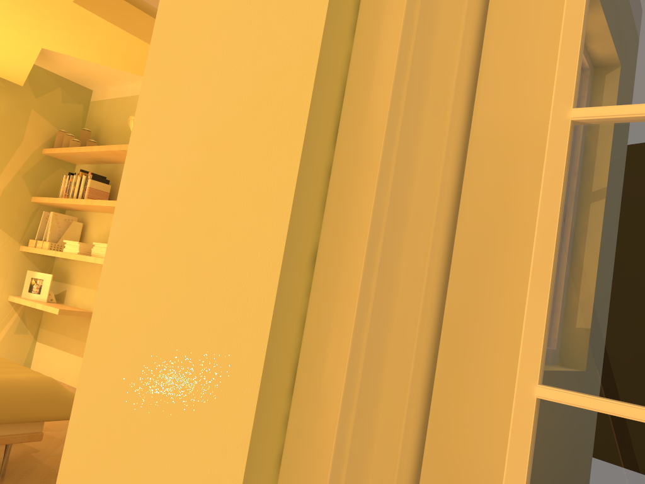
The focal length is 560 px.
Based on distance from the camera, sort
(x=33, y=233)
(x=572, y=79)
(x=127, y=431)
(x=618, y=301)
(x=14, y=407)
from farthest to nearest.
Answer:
(x=33, y=233) > (x=14, y=407) > (x=127, y=431) > (x=572, y=79) > (x=618, y=301)

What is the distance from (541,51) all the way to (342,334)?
1.41 feet

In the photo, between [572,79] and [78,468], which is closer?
[572,79]

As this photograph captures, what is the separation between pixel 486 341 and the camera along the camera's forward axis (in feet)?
2.19

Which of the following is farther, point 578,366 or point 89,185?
point 89,185

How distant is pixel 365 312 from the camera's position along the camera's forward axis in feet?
2.12

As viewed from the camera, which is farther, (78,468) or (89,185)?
(89,185)

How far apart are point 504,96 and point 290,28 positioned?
284 millimetres

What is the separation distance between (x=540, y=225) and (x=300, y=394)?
1.13ft

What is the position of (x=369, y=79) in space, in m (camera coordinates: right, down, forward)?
(0.06, -0.20, 0.68)

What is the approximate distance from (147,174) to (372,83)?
1.15ft

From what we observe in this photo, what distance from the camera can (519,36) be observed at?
0.72 meters

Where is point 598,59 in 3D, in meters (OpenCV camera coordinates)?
(0.33, -0.22, 0.67)

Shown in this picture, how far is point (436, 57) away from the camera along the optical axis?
2.41 ft

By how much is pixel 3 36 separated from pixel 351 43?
3.37 m

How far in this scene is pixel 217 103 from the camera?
2.45 feet

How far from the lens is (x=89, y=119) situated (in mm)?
4780

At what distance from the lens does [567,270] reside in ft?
2.13

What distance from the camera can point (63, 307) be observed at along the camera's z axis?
4168mm

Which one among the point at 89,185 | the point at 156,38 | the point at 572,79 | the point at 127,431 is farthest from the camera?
the point at 89,185

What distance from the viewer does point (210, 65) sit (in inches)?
30.3

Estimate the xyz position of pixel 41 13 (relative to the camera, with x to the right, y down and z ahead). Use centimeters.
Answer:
(-146, -119, 290)

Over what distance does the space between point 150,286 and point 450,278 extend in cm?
40
